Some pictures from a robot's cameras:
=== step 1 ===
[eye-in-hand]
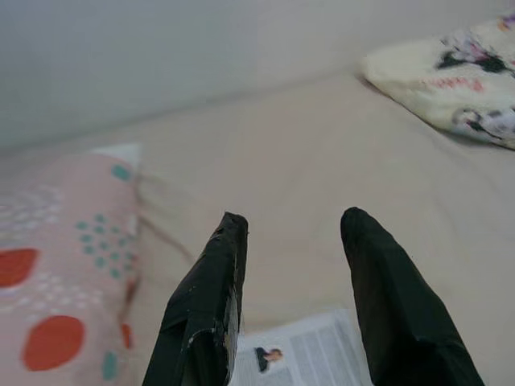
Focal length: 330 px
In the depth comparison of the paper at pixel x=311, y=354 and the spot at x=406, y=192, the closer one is the paper at pixel x=311, y=354.
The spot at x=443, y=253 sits 516 mm from the camera.
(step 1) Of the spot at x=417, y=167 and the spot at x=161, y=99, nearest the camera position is the spot at x=417, y=167.
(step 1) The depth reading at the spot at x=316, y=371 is 408 mm.
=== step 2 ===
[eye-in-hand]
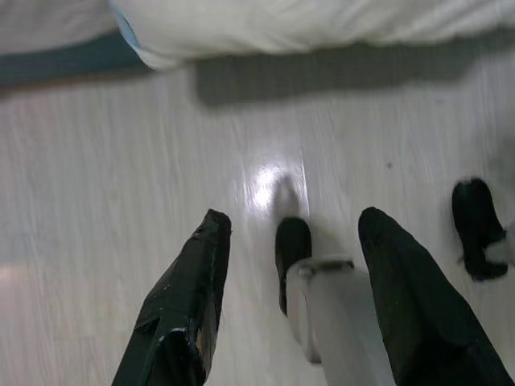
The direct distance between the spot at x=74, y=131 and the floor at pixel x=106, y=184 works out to 121 mm.
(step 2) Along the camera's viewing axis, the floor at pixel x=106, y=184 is 655 mm out.
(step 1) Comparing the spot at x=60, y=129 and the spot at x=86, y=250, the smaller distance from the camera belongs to the spot at x=86, y=250.
